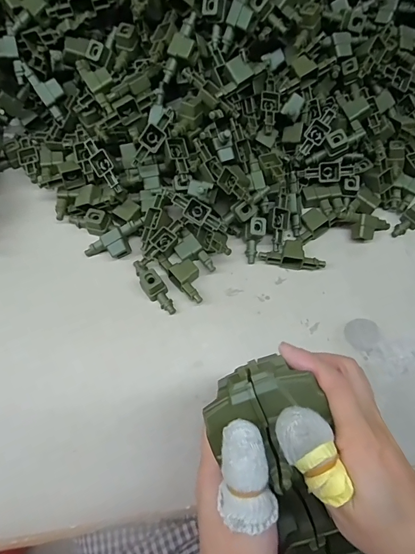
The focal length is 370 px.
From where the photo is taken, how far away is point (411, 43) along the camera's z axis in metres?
0.416

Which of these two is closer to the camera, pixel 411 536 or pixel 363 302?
pixel 411 536

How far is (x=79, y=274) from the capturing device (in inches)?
15.80

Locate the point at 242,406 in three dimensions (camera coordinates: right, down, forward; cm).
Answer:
(2.2, 7.9, 22.5)

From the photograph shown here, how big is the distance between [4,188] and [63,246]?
4.20 inches

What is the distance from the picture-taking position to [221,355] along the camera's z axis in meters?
0.359

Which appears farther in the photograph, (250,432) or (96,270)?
(96,270)

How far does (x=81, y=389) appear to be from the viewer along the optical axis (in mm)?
355

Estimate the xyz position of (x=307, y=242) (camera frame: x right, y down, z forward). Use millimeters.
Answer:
(108, -37, 398)

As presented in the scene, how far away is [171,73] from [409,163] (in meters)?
0.279

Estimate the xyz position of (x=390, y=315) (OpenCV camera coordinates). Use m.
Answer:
(0.186, 0.039, 0.366)

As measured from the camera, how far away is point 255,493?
0.209 metres

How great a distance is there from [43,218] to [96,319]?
134mm

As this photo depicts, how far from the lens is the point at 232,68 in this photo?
37.5cm

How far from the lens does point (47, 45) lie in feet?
1.318

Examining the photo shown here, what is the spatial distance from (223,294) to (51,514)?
9.41 inches

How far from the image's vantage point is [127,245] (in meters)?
0.396

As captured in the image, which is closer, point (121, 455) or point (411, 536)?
point (411, 536)

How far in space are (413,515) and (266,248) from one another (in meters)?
0.265

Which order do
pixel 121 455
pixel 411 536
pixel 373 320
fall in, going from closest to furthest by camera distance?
pixel 411 536 < pixel 121 455 < pixel 373 320

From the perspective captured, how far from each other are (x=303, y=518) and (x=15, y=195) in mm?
425

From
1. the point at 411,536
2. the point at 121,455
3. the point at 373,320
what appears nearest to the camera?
the point at 411,536

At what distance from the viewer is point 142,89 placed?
38.5cm
